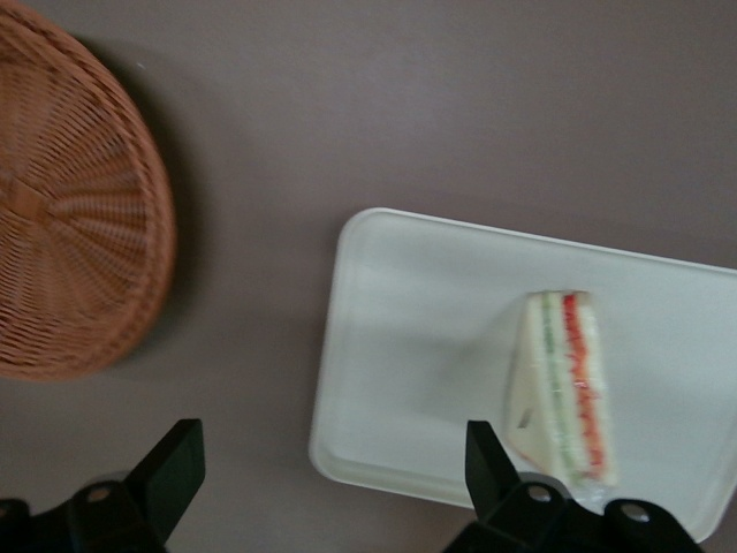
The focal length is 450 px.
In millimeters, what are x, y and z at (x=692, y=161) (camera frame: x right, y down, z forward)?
(240, -90, 332)

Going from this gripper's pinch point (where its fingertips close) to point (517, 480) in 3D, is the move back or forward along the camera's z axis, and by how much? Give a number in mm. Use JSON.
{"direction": "back", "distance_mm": 52}

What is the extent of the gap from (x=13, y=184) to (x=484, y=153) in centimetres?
39.1

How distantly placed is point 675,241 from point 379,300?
239mm

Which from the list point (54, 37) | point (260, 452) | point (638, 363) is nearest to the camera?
point (54, 37)

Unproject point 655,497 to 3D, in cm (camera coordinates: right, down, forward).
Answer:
(26.1, 19.7, 40.8)

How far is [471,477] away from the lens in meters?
0.137

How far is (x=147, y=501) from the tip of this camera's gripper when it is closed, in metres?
0.068

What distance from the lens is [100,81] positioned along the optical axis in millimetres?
301

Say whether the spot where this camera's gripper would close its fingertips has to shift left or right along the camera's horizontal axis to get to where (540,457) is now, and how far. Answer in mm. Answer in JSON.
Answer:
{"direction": "right", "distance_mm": 138}

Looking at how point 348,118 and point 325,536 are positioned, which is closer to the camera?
point 348,118

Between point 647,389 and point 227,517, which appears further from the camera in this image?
point 227,517

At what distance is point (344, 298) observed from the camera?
0.385 meters

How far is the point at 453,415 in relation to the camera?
40.8 cm

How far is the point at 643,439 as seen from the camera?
0.394 meters

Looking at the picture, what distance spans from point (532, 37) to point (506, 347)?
0.242 m

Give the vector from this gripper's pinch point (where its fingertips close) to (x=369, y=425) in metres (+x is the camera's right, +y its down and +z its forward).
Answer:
(0.010, 0.082, 0.255)

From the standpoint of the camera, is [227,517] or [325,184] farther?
[227,517]

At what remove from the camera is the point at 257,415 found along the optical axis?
42.8cm

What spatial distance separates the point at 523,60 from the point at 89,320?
42.3cm

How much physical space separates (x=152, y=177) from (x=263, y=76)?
0.115 meters

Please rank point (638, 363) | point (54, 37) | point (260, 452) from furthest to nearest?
point (260, 452) → point (638, 363) → point (54, 37)

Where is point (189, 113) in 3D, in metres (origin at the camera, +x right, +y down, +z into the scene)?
(-0.146, -0.136, 0.356)

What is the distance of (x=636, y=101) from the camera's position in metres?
0.325

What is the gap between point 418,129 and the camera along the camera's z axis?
0.345m

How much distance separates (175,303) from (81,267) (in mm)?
85

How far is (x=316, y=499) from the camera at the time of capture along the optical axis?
0.449m
